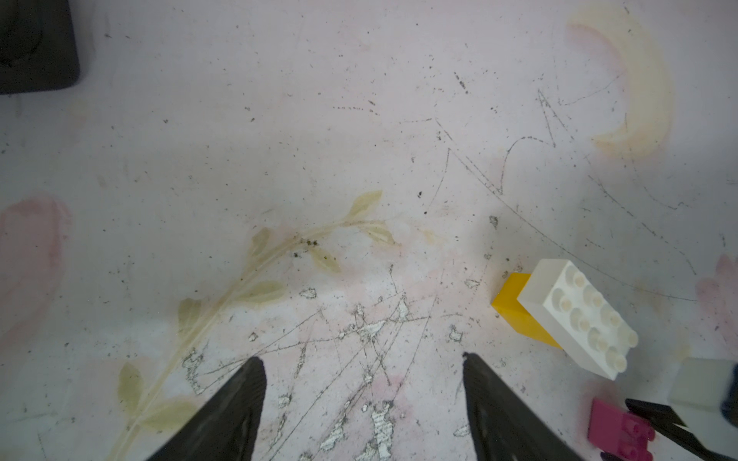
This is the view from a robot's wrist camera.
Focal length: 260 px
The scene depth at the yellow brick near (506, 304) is 0.188 m.
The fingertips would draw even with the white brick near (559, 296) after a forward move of 0.048 m.
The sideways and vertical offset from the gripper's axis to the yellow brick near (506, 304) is 0.103 m right and 0.046 m down.
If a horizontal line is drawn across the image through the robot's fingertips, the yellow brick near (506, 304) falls above it.
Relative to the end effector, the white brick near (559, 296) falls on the right.
